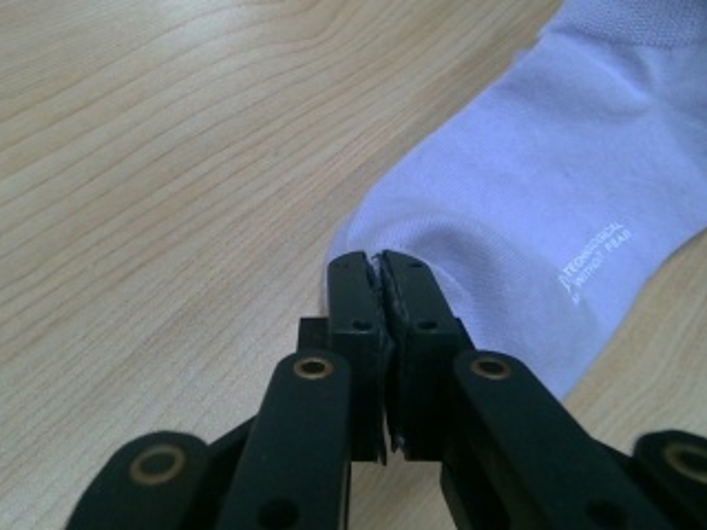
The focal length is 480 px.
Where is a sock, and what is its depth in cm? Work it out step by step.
Location: (602, 153)
Opposite edges: (490, 89), (671, 251)
Size in the image = sqrt((671 - 490)^2 + (251 - 89)^2) = 243 px
Physical size: about 8.2 cm
Depth = focal length * physical size / size in the image = 480 * 8.2 / 243 = 16.2 cm
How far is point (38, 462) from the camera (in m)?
0.119
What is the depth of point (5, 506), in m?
0.114
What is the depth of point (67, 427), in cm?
12.3
